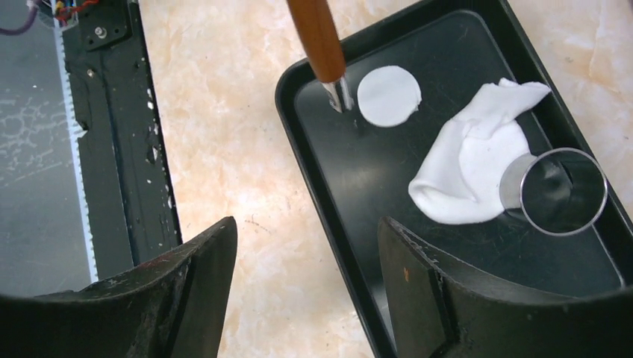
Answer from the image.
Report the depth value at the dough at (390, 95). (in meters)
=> About 0.334 meters.
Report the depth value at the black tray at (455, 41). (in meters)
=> About 0.326 meters.
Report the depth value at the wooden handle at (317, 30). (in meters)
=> About 0.199 meters.
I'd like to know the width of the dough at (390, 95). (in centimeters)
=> About 6.4 centimeters.
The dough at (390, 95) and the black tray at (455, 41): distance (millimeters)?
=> About 85 millimeters.
